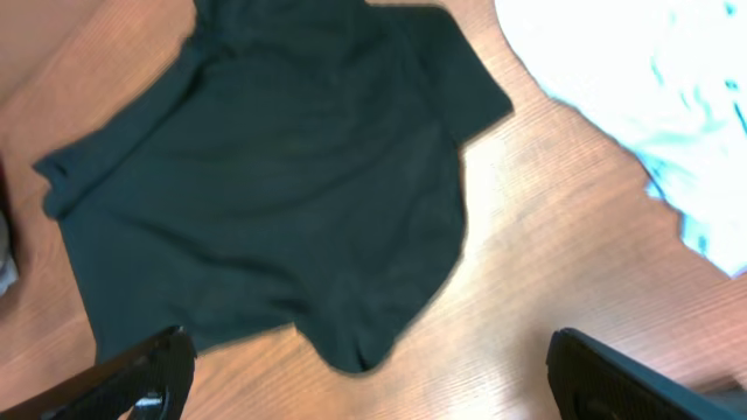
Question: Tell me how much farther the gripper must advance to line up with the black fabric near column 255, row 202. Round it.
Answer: 35cm

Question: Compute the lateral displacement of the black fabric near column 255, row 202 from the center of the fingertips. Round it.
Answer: left: 14cm

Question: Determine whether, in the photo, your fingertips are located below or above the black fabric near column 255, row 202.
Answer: below

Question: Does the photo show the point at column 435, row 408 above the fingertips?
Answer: no

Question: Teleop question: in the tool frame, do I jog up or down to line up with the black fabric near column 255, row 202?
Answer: down

